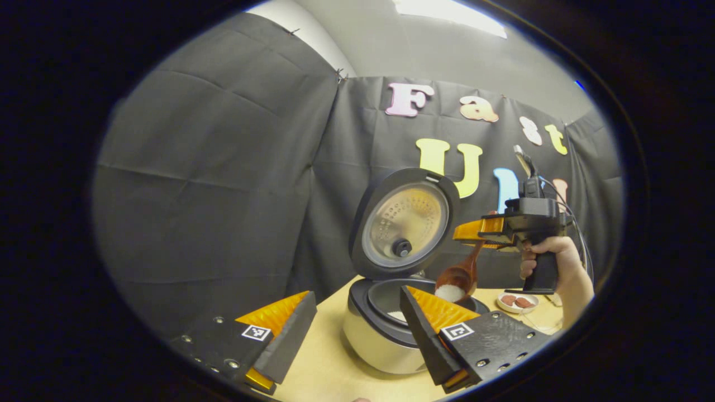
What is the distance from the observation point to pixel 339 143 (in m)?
0.934

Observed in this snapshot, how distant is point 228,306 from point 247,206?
0.474m

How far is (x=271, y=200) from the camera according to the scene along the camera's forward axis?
0.673 m

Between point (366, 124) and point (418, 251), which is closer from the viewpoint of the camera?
point (418, 251)

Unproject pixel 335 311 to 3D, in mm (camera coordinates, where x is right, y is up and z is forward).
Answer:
(-67, -353, 431)

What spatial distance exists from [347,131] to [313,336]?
1.052m

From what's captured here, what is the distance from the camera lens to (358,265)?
13.66 inches

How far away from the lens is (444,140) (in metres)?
0.851

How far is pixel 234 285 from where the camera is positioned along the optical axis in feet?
1.603

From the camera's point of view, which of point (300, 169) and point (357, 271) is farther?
point (300, 169)

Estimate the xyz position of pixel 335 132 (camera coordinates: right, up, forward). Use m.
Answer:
(-0.136, 0.483, 0.952)

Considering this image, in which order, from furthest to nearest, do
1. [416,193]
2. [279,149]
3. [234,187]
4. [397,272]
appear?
[279,149], [234,187], [397,272], [416,193]

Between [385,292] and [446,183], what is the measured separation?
29.9 centimetres

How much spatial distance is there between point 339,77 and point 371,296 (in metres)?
1.542

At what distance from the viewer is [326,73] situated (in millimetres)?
912

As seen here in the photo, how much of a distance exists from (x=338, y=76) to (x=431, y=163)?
1.062m

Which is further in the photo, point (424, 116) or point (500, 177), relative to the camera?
point (424, 116)

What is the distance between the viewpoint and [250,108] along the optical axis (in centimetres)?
51.7

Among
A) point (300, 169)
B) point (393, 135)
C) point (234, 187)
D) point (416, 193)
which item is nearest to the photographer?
point (416, 193)

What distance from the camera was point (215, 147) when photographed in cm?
43.1

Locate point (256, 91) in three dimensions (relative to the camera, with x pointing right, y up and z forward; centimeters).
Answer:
(-43.6, 54.7, 51.3)

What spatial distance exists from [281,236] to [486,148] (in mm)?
1178

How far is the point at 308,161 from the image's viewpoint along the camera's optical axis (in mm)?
870
